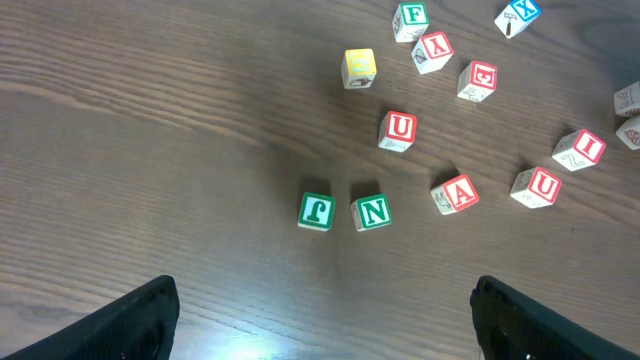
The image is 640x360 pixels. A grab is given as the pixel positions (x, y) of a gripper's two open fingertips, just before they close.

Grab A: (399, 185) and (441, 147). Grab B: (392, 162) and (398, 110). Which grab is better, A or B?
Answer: B

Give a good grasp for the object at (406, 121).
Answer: [[368, 130], [417, 140]]

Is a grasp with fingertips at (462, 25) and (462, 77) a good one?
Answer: No

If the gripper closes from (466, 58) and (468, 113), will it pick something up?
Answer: Yes

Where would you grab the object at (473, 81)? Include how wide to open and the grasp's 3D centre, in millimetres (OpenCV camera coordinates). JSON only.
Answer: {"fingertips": [[466, 59], [473, 115]], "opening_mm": 71, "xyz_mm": [171, -109, 374]}

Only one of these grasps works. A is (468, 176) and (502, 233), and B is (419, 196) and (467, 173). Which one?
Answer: B

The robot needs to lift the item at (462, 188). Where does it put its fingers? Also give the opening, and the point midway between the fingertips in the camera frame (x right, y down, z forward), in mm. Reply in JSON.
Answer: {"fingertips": [[411, 186], [486, 207]], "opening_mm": 84, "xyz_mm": [134, 17, 342]}

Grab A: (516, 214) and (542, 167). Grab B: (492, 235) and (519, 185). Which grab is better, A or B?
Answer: A

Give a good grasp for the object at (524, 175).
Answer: [[512, 213], [539, 164]]

